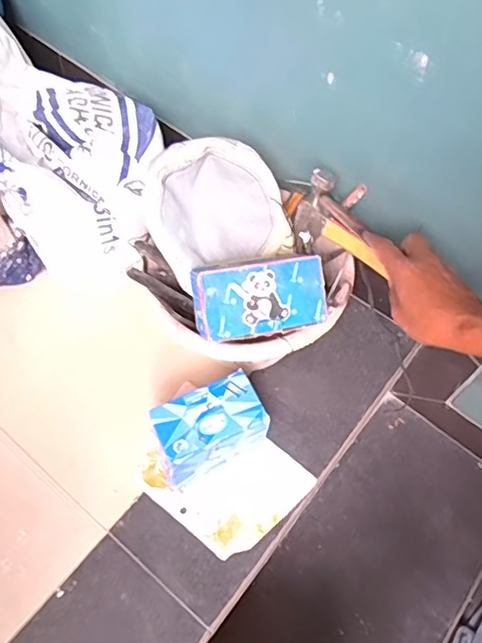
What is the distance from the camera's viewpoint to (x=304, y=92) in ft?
2.121

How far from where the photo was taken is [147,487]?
0.701 m

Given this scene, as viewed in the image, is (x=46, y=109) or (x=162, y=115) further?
(x=162, y=115)

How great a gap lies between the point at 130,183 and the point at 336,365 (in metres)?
0.389

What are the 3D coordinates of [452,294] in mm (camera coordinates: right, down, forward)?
(200, -26, 521)

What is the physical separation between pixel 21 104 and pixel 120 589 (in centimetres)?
66.8

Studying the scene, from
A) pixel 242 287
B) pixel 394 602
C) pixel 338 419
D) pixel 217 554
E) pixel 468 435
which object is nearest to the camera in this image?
pixel 242 287

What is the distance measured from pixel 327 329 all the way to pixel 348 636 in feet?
1.571

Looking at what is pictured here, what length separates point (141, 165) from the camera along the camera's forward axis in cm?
76.0

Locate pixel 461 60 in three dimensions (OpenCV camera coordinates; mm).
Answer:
(205, -243, 501)

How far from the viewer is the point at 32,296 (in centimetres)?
86.8

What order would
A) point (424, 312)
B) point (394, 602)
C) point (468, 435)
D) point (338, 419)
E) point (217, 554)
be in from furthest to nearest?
point (468, 435) → point (394, 602) → point (338, 419) → point (217, 554) → point (424, 312)

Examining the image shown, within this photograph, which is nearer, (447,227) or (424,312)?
(424,312)

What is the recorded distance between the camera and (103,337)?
0.826 metres

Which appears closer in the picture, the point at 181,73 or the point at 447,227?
the point at 447,227

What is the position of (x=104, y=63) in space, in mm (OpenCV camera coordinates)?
(-214, -406, 864)

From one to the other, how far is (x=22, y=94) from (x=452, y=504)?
924 mm

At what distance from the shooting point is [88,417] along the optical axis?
2.491 feet

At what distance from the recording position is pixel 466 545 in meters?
0.888

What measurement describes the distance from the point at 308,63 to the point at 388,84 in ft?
0.328

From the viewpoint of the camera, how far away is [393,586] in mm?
857

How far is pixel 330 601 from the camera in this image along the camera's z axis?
83.3cm

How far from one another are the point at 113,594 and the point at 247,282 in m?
0.386
